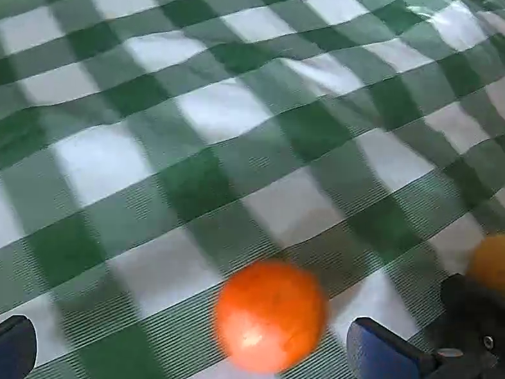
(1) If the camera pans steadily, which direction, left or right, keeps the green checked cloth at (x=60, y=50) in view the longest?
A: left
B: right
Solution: A
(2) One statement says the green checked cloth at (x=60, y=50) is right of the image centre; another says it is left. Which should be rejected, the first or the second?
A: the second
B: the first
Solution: B
